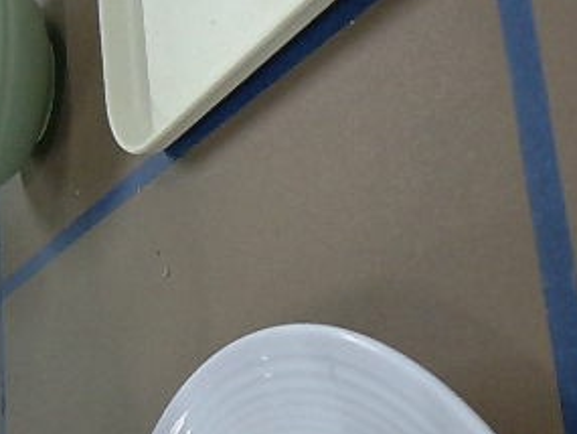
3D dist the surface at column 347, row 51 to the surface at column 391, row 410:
4.9 inches.
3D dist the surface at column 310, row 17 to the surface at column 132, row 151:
4.4 inches.
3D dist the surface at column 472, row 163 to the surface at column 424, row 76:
1.3 inches.
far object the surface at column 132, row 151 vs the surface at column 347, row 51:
The surface at column 132, row 151.
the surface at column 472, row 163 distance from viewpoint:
9.3 inches.
